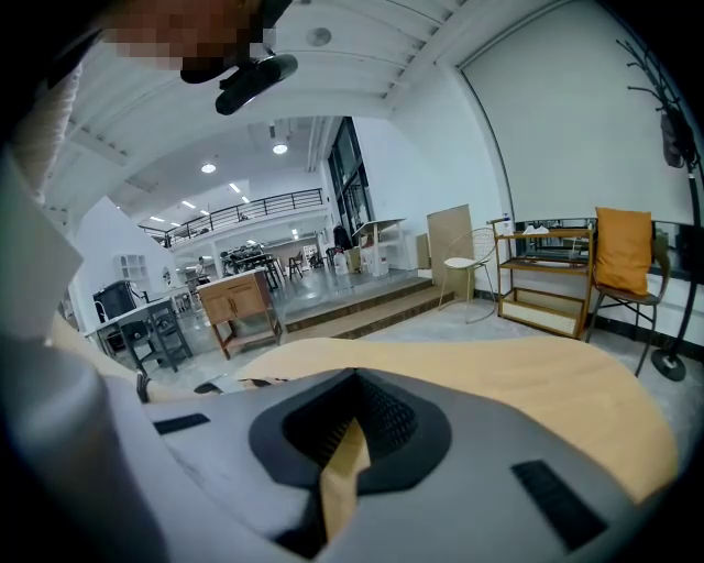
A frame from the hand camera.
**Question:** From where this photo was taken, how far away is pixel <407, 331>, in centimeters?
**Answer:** 137.8 cm

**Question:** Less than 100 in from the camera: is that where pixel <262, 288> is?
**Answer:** yep

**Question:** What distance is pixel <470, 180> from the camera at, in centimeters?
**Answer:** 131.4 cm

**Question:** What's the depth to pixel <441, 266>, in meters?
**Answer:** 1.983 m

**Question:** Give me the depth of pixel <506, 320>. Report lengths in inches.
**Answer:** 42.4 in

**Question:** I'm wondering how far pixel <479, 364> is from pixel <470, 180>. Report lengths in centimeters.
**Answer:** 183.5 cm

